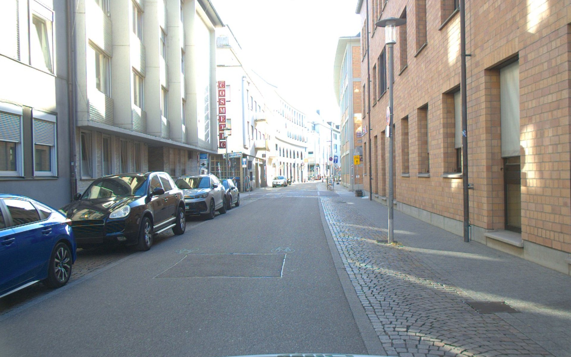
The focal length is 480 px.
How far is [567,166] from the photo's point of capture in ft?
23.1

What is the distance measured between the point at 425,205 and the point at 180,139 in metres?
14.3

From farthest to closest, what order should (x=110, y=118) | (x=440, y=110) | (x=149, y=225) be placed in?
(x=110, y=118)
(x=440, y=110)
(x=149, y=225)

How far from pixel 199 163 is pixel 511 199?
2224cm

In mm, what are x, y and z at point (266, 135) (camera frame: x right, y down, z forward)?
(-3465, -5535, 68919)

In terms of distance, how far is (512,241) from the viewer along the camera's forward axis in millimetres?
8845

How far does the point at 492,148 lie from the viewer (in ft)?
32.4

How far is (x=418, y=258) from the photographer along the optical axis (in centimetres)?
895

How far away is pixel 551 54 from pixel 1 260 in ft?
26.8

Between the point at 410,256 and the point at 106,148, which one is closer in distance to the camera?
the point at 410,256

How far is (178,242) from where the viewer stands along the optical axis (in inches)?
452

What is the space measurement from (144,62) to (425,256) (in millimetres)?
16010

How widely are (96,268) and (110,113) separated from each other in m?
9.68

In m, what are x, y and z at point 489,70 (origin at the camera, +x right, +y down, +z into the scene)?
(4.07, -2.05, 9.84)

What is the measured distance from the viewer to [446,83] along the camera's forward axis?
1261 cm

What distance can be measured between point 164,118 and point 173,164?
3.93 m

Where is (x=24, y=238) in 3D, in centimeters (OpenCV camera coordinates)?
(-343, 78, 619)

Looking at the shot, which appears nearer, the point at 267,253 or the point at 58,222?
the point at 58,222

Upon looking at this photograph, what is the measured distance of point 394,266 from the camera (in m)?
8.24

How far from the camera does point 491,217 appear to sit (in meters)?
9.87

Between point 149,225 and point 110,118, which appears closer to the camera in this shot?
point 149,225

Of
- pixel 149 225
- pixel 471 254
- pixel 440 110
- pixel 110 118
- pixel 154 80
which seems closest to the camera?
pixel 471 254

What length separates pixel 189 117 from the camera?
93.9ft
